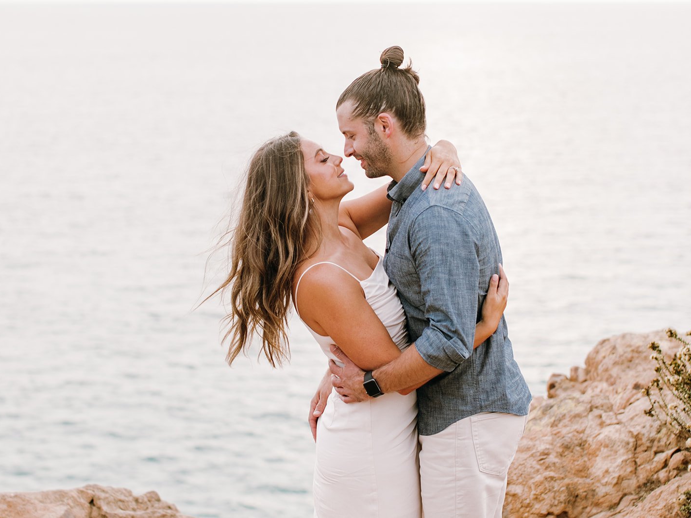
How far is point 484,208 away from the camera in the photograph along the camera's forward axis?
10.2ft

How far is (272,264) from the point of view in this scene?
3385 millimetres

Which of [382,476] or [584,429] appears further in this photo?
[584,429]

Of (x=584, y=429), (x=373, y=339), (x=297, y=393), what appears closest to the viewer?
(x=373, y=339)

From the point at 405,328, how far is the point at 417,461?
570 mm

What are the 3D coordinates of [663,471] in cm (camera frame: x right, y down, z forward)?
(153, 102, 378)

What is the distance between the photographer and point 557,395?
499 centimetres

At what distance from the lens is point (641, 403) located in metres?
4.24

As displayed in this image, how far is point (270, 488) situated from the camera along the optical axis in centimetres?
1320

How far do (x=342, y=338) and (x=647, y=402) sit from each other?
2.00m

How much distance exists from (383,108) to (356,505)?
1662mm

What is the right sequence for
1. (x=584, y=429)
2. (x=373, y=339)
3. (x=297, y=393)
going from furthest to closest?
(x=297, y=393), (x=584, y=429), (x=373, y=339)

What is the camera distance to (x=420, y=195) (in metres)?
3.14

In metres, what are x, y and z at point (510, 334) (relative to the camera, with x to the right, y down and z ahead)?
(3.72, 1.71, 17.73)

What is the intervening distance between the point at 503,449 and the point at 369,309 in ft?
2.63

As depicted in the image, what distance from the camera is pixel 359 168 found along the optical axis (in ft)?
118

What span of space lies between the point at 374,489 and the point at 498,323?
0.86 metres

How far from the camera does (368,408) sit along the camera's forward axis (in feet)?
10.7

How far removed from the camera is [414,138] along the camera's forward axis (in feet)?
11.1

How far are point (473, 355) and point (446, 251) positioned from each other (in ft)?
1.65

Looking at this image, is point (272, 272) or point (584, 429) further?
point (584, 429)

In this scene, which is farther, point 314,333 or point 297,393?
point 297,393

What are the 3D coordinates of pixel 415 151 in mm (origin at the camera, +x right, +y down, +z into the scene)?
(302, -466, 3373)
